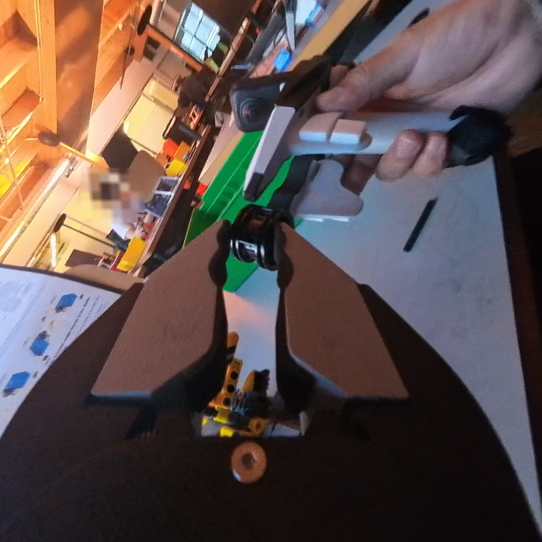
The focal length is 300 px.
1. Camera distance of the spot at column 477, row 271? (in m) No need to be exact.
0.20 m
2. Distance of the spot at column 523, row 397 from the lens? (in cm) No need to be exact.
16 cm
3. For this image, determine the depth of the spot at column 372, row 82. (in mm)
179 mm
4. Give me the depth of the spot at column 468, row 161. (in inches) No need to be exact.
7 in
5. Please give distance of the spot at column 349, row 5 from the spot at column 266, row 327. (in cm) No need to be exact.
51 cm
